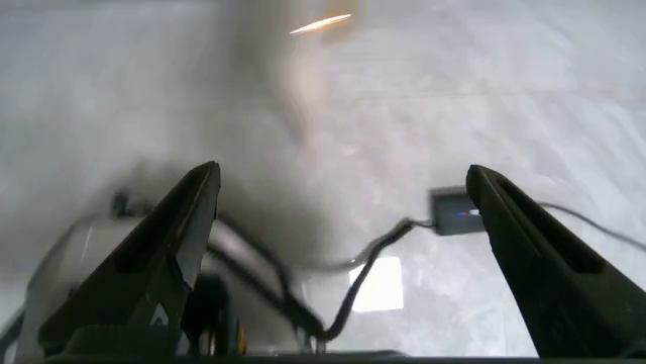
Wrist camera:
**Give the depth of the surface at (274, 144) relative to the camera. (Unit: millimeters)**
around 812 mm

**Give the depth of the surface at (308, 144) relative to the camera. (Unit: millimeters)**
around 811 mm

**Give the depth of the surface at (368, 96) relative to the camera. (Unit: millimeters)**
around 814 mm

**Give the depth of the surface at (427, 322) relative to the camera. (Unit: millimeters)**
around 803 mm

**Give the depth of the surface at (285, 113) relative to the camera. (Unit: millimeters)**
around 814 mm

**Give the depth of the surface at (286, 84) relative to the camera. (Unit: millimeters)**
around 816 mm

